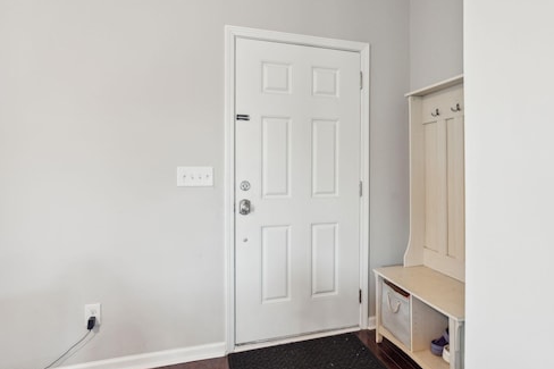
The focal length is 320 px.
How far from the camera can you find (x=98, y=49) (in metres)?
1.83

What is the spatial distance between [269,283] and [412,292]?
0.89 meters

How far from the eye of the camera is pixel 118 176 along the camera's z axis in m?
1.91

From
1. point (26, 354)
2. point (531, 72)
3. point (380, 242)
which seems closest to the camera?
point (531, 72)

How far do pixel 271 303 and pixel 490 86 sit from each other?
178 centimetres

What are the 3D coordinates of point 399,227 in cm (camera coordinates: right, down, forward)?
(92, 32, 236)

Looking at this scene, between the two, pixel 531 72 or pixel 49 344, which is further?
pixel 49 344

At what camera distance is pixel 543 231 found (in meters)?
0.81

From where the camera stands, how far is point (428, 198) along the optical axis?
6.78ft

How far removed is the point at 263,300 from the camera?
2149 millimetres

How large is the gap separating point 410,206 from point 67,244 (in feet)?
6.80

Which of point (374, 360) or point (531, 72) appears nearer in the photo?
point (531, 72)

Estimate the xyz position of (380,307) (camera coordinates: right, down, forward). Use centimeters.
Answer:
(70, 81, 214)

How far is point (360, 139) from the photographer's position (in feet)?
7.32

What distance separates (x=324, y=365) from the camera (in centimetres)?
193

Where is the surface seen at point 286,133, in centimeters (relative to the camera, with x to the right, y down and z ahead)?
(7, -34, 211)

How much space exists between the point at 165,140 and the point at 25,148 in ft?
2.23

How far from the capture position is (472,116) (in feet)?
3.25

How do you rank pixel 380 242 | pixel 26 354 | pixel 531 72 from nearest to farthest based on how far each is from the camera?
pixel 531 72 → pixel 26 354 → pixel 380 242

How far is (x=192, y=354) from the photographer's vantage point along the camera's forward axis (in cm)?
205

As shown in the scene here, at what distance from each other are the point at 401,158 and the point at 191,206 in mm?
1517

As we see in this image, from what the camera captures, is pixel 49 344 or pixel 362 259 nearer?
pixel 49 344

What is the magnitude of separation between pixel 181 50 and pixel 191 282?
4.59 ft
